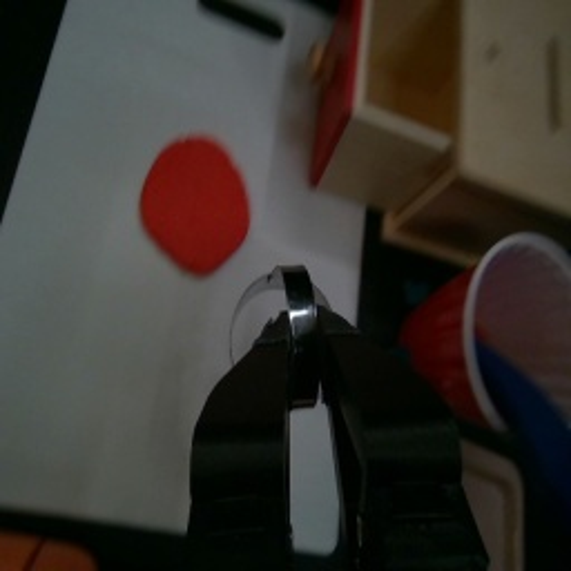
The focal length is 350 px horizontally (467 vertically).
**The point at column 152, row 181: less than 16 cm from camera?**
Nope.

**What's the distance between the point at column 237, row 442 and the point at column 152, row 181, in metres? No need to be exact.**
~0.23 m.

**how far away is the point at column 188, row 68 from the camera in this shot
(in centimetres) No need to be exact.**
~30 cm.

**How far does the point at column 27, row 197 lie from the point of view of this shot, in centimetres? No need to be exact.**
~24 cm.

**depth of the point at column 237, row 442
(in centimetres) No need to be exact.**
~7 cm.

